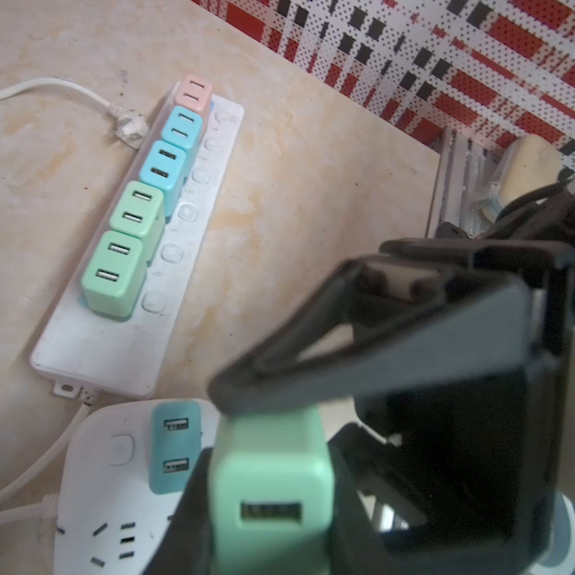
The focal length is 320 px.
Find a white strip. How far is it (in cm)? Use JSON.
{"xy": [110, 488], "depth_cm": 18.8}
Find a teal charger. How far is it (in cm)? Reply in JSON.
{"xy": [175, 448], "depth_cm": 16.7}
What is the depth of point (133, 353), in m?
0.22
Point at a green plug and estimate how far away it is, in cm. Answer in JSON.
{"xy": [270, 478], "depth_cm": 6.4}
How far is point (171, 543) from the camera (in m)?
0.06
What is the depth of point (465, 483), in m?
0.11
